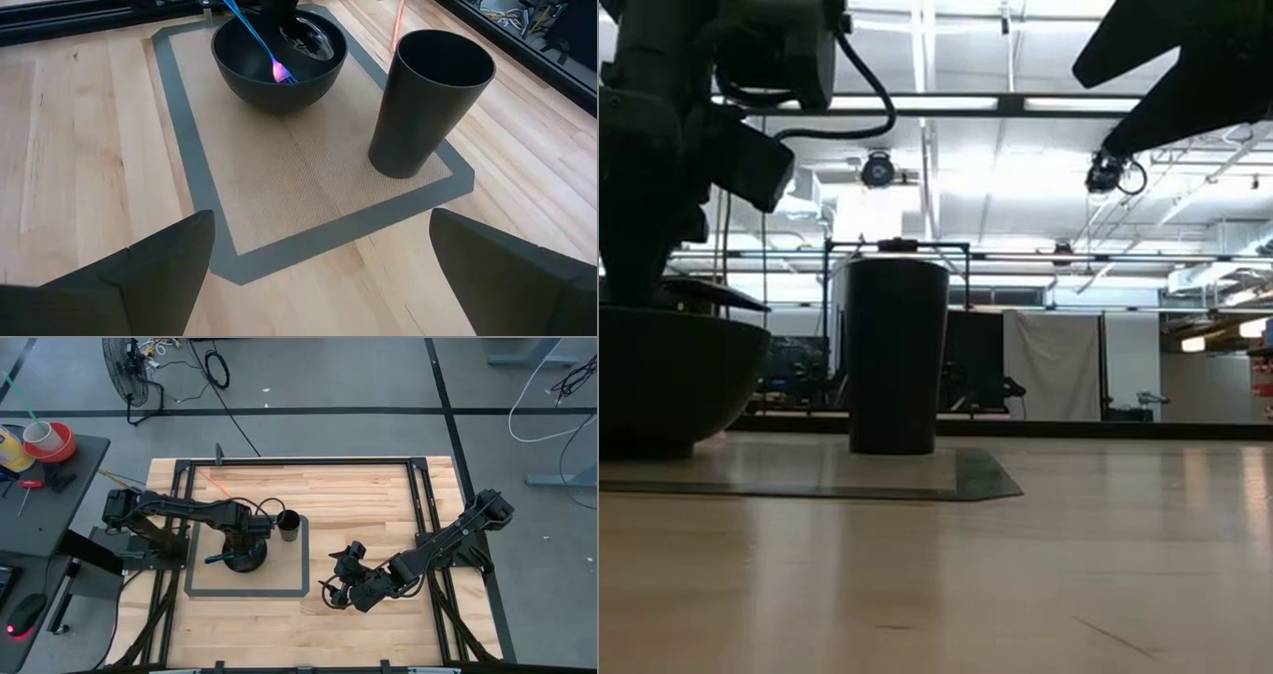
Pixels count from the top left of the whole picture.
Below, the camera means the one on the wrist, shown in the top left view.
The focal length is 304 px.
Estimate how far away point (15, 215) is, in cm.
28.3
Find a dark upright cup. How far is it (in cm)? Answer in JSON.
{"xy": [429, 103], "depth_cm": 23.3}
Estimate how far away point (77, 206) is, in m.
0.29
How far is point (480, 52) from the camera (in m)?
0.25
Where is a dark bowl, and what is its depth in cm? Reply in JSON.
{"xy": [244, 88], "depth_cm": 30.7}
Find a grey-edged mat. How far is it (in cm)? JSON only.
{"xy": [187, 140], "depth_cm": 34.3}
